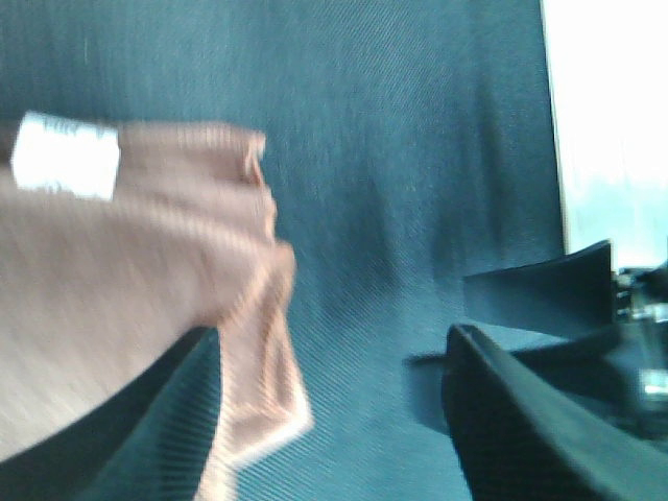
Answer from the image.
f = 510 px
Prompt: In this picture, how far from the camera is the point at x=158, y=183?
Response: 20.4 cm

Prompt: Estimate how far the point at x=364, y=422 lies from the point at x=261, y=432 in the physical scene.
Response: 5.8 cm

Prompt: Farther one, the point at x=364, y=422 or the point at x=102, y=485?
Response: the point at x=364, y=422

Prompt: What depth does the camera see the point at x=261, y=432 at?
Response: 22.5 cm

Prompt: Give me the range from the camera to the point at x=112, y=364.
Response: 19.1 cm

